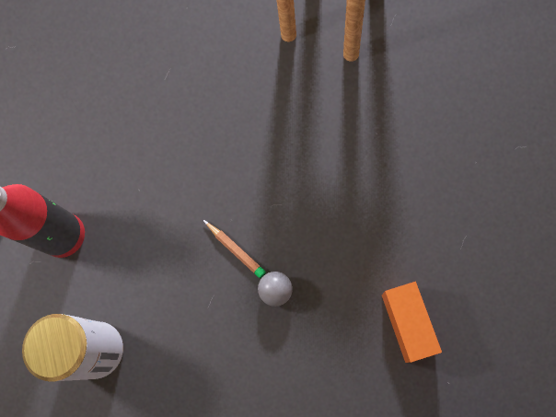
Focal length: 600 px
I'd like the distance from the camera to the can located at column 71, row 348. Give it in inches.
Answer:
23.3
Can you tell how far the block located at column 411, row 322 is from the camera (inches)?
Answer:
25.6
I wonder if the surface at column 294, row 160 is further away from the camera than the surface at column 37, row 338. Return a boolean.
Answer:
True
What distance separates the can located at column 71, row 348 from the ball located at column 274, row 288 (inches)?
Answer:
8.8
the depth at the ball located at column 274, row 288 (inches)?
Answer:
26.5
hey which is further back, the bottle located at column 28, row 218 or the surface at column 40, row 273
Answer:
surface at column 40, row 273
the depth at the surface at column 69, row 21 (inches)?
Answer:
32.6
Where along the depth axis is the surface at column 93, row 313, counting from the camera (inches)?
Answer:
28.4
